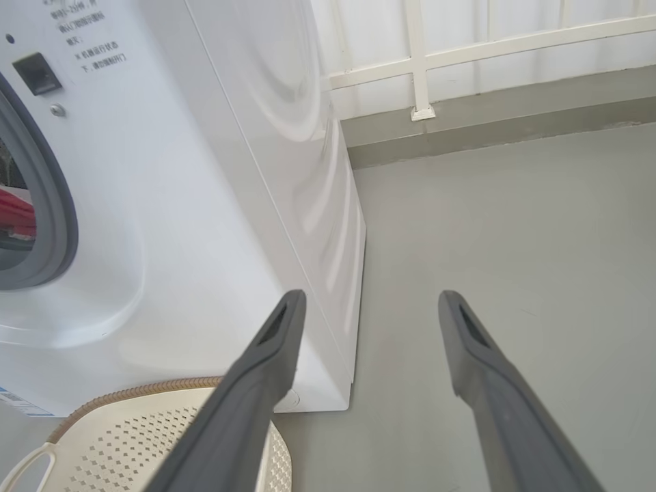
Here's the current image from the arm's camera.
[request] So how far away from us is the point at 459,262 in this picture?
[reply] 55.6 cm.
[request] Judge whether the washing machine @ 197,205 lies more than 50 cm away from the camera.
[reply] No.
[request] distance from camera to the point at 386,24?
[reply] 77.6 cm.
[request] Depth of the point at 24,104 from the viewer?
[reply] 22.1 cm.
